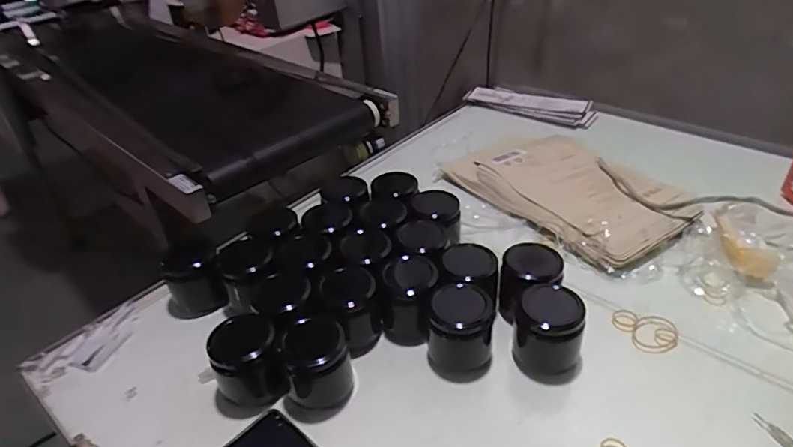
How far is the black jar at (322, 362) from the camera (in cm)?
52.7
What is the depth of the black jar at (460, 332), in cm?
54.4
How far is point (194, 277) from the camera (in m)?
0.617
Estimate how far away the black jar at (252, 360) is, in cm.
53.5
